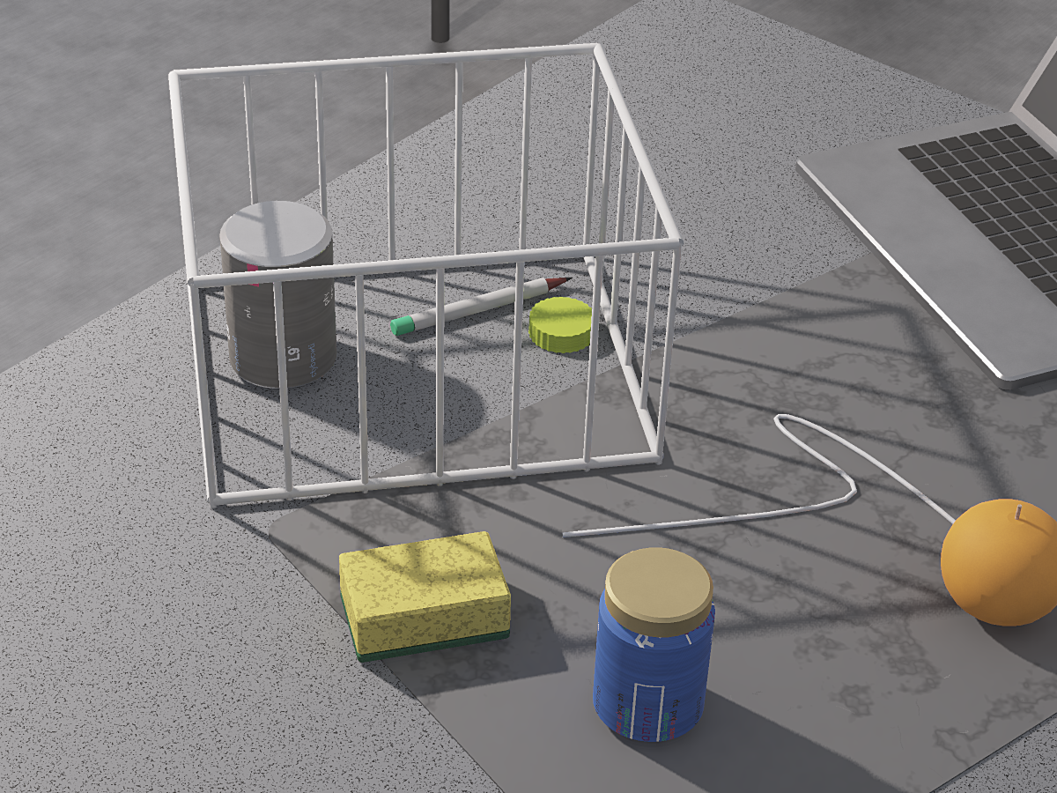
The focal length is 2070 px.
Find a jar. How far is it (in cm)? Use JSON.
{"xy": [654, 644], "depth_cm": 112.2}
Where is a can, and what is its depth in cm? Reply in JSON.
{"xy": [303, 300], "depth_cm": 136.7}
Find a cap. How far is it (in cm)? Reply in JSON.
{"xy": [560, 324], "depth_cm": 145.5}
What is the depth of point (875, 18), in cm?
321.3
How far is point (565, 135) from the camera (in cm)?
168.0
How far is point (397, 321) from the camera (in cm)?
145.7
